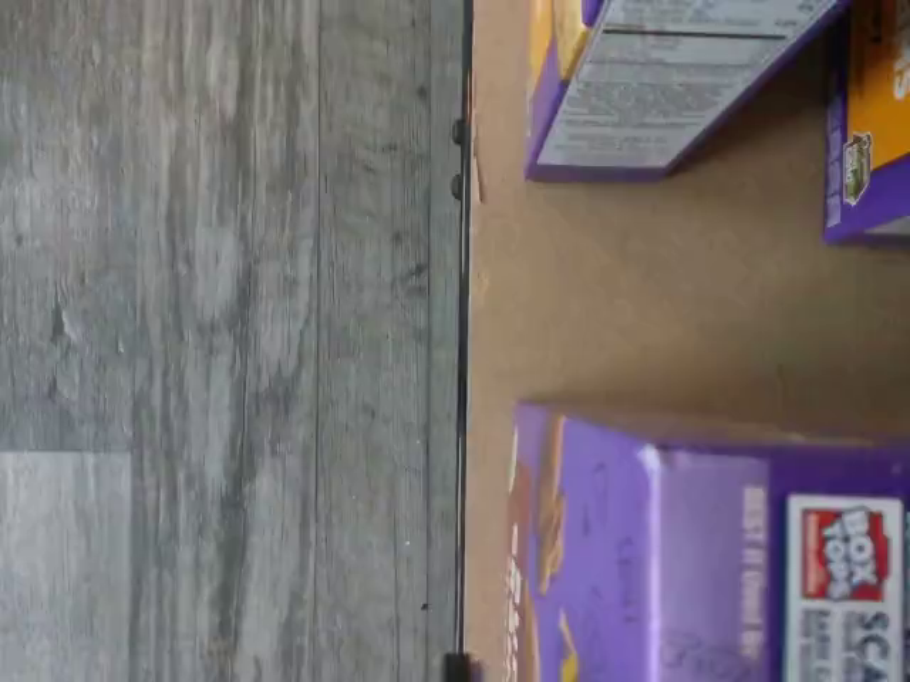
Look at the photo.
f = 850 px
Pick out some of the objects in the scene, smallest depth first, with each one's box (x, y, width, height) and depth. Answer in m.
purple cardboard box: [502, 405, 408, 277], 0.096 m
purple cardboard box: [525, 0, 322, 180], 0.203 m
purple cardboard box: [825, 0, 85, 244], 0.265 m

